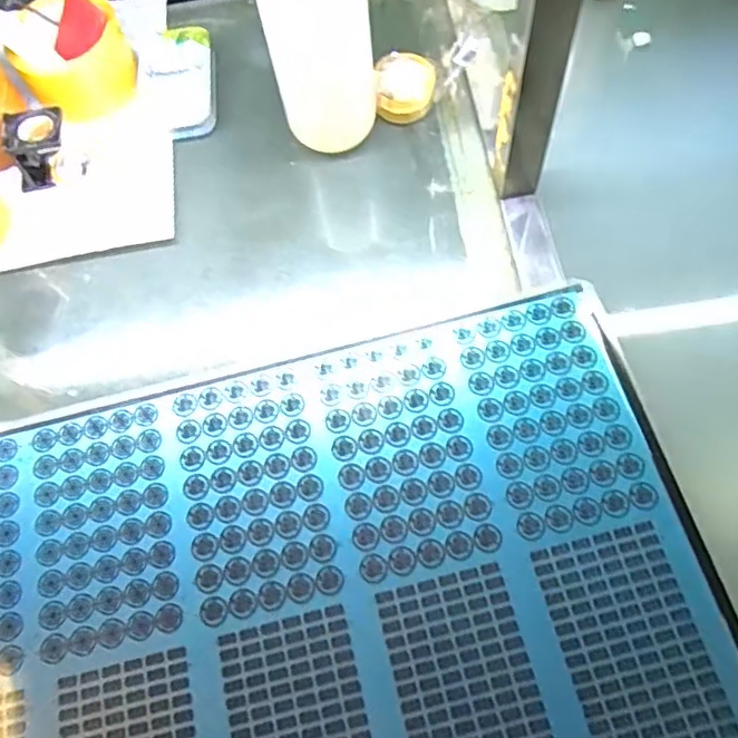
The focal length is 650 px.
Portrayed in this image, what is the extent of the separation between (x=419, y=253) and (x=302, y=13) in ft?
0.61

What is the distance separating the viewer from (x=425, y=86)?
0.54 metres

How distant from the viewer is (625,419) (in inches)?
17.00

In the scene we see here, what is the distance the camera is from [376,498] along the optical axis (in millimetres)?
422

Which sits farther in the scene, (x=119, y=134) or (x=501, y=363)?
(x=119, y=134)

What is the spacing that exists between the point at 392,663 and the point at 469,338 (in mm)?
219

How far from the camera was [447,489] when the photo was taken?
421 millimetres

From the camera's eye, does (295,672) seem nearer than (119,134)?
Yes

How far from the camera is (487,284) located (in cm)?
48.4

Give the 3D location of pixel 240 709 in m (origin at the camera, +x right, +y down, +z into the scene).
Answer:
(-0.075, 0.198, 0.380)

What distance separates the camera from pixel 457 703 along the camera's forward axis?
1.221ft

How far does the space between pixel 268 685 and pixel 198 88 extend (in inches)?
18.66

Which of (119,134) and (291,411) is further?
(119,134)

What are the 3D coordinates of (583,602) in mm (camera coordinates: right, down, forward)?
(128, 139, 388)

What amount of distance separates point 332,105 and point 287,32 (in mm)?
67

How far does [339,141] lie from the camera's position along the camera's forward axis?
0.54 m

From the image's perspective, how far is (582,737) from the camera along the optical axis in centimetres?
36.0

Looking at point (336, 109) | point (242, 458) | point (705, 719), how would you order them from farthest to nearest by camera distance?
1. point (336, 109)
2. point (242, 458)
3. point (705, 719)

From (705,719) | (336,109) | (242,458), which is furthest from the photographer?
(336,109)

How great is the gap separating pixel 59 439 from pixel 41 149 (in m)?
0.25

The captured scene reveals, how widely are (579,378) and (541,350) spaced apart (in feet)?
0.10

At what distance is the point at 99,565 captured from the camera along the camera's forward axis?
42.0 centimetres

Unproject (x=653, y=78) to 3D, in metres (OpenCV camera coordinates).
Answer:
(0.265, -0.270, 0.607)
